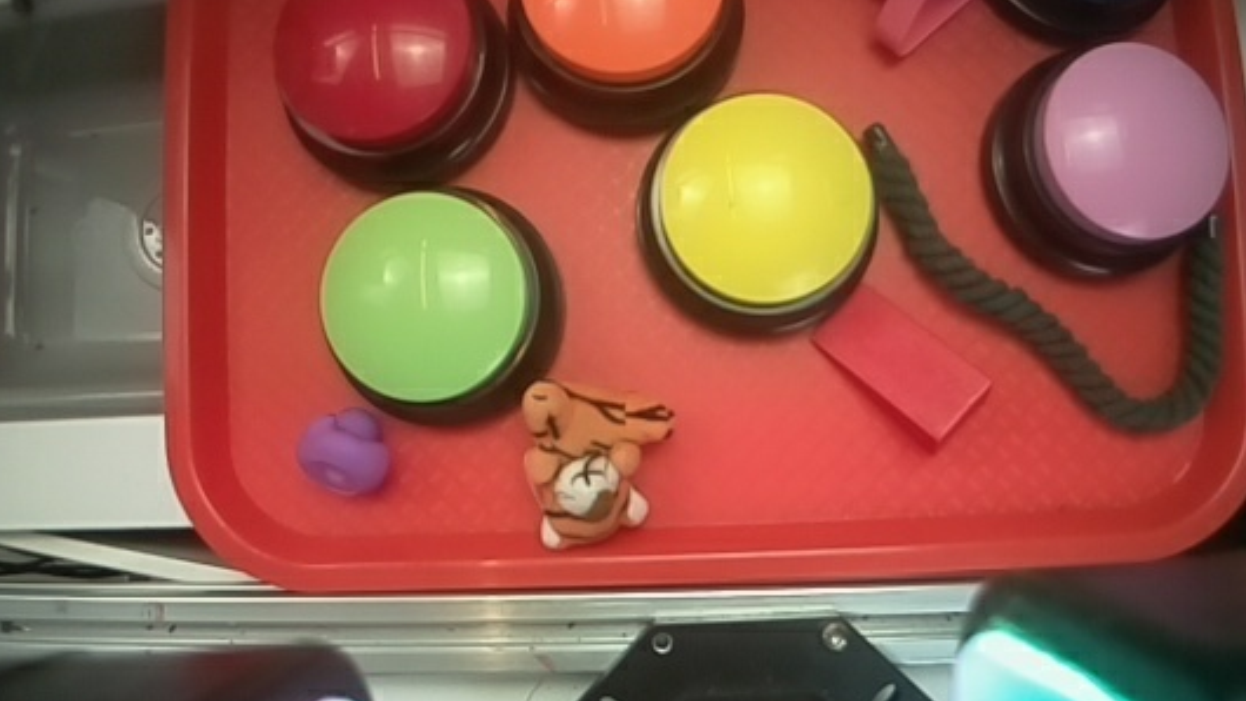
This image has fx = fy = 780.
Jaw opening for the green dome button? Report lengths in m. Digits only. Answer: 0.076
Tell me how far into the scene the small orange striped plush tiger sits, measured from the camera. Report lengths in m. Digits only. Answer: 0.257
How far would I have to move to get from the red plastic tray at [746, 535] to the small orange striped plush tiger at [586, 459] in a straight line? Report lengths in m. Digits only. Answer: 0.066
